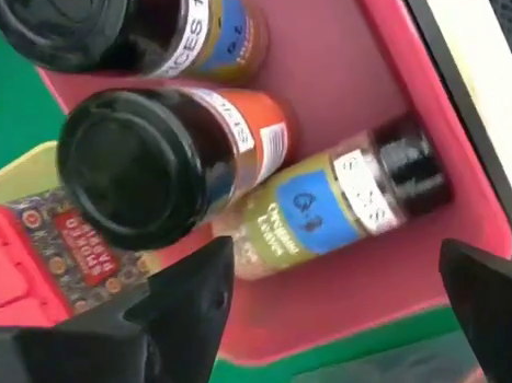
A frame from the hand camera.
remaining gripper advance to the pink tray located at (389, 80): 8 cm
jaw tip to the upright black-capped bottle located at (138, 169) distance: 6 cm
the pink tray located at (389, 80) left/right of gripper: right
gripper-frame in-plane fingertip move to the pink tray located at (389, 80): 3 cm to the right and 5 cm up
